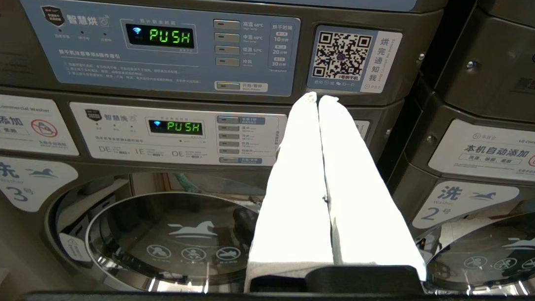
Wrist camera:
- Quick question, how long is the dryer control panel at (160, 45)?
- That's around 28.0 cm.
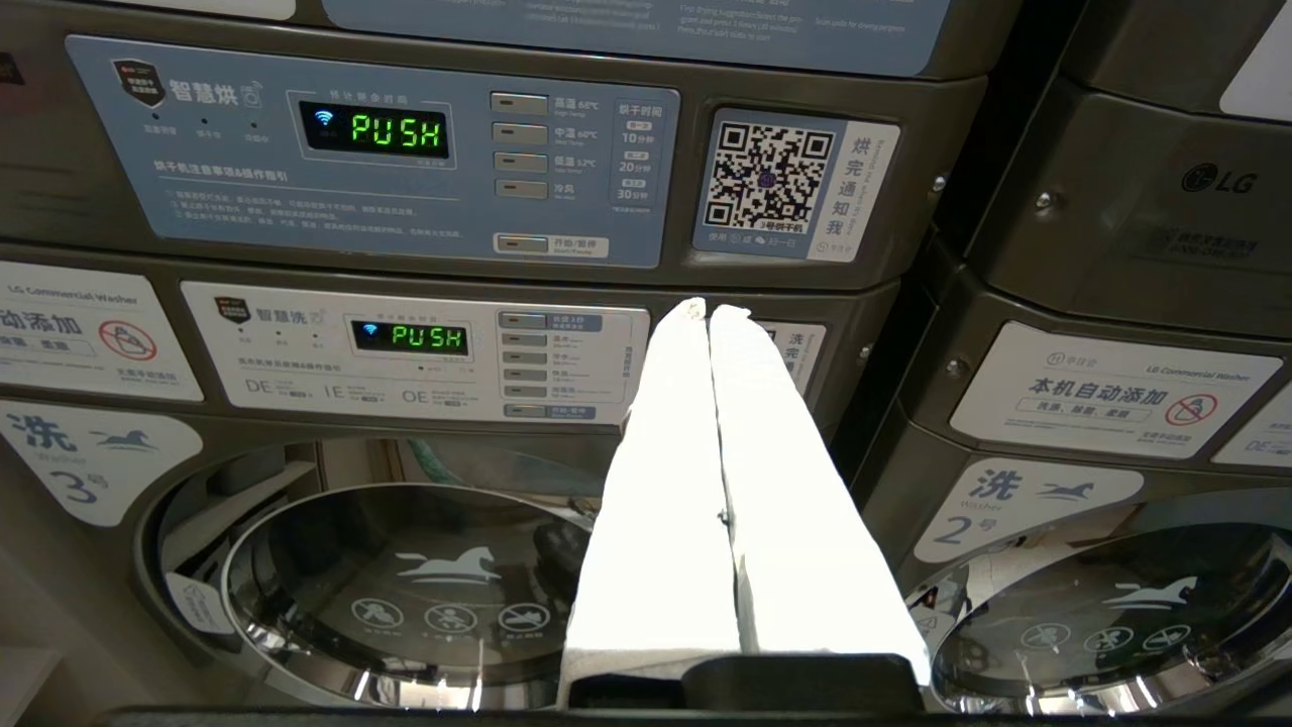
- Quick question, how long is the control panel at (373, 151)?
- That's around 28.0 cm.
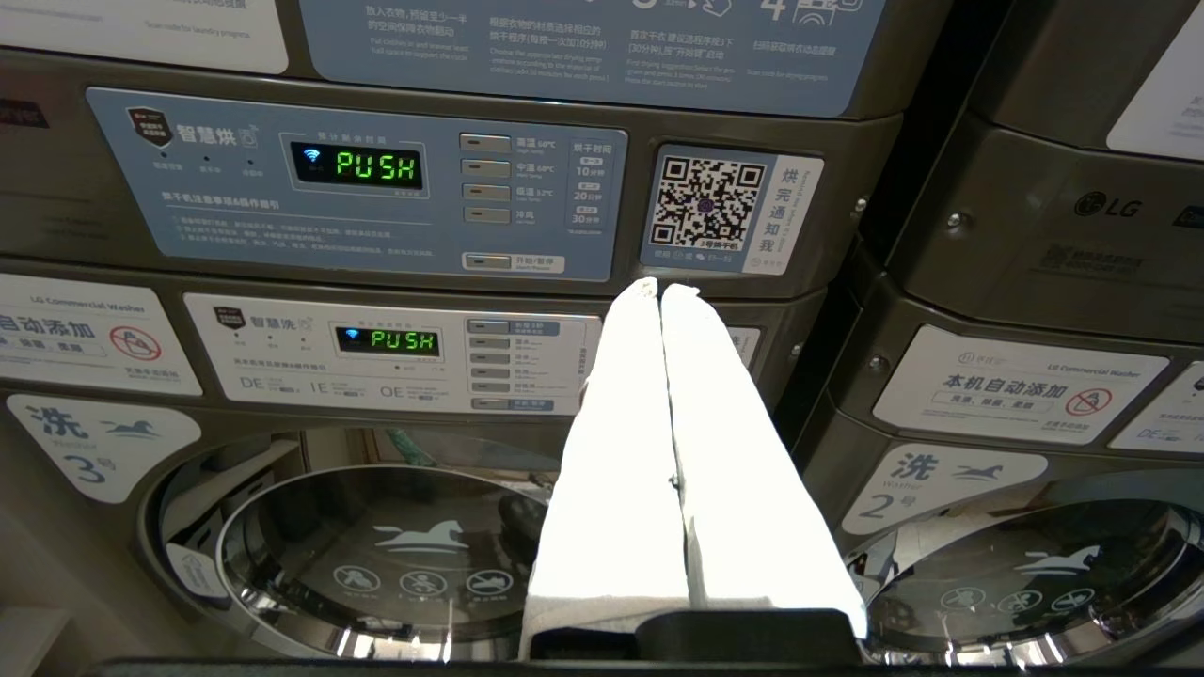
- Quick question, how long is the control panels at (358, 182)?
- That's around 28.0 cm.
